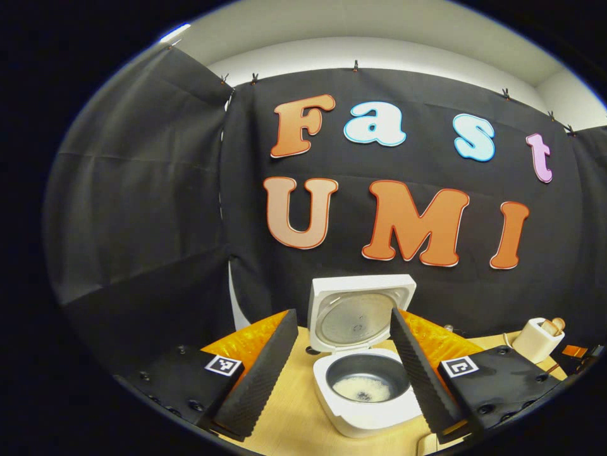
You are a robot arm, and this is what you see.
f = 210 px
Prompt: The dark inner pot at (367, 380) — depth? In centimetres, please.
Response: 36.6

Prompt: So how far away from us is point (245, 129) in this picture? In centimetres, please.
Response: 88.5

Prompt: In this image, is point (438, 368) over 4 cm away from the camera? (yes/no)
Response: Yes.

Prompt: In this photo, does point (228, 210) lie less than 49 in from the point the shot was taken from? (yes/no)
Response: Yes.

